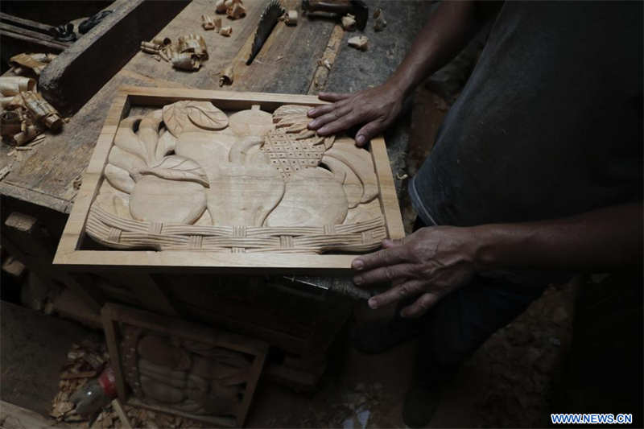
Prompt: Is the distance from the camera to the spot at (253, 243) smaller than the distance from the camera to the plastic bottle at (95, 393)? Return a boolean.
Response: true

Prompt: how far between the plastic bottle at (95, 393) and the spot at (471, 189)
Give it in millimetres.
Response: 1117

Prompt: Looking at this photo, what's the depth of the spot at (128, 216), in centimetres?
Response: 79.2

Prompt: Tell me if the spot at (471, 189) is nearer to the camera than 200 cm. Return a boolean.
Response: true

